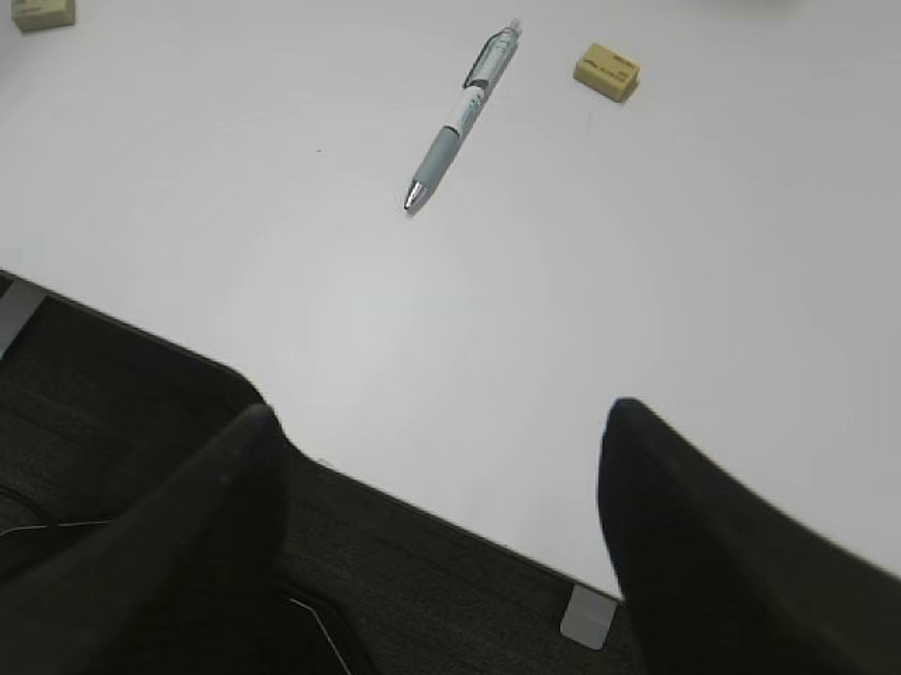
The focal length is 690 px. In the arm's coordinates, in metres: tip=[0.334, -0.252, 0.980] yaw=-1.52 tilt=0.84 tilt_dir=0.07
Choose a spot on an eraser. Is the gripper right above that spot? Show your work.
Eraser: pixel (606, 72)
Going straight down, the gripper lands at: (451, 597)
Offset right in the picture ≈ 0.095 m
Offset up in the picture ≈ 0.258 m
Picture right, in the arm's axes = (cos(yaw), sin(yaw)) = (cos(-1.52), sin(-1.52)) = (0.051, -0.999)
Picture up, in the arm's axes = (-sin(yaw), cos(yaw)) = (0.999, 0.051)
Move = offset right · picture right + offset up · picture up = 0.095 · (0.051, -0.999) + 0.258 · (0.999, 0.051) = (0.263, -0.082) m
New position = tip + move = (0.334, -0.252) + (0.263, -0.082) = (0.597, -0.334) m
Distance to move = √(0.263² + (-0.082)²) = 0.275 m
Lined up (within 0.02 m)? 0.275 ≥ 0.02, so no
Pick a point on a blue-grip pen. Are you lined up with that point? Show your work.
Blue-grip pen: pixel (461, 125)
Going straight down, the gripper lands at: (451, 597)
Offset right in the picture ≈ 0.011 m
Offset up in the picture ≈ 0.224 m
Picture right, in the arm's axes = (cos(yaw), sin(yaw)) = (cos(-1.52), sin(-1.52)) = (0.051, -0.999)
Picture up, in the arm's axes = (-sin(yaw), cos(yaw)) = (0.999, 0.051)
Move = offset right · picture right + offset up · picture up = 0.011 · (0.051, -0.999) + 0.224 · (0.999, 0.051) = (0.224, 0.000) m
New position = tip + move = (0.334, -0.252) + (0.224, 0.000) = (0.558, -0.252) m
Distance to move = √(0.224² + 0.000²) = 0.224 m
Lined up (within 0.02 m)? 0.224 ≥ 0.02, so no
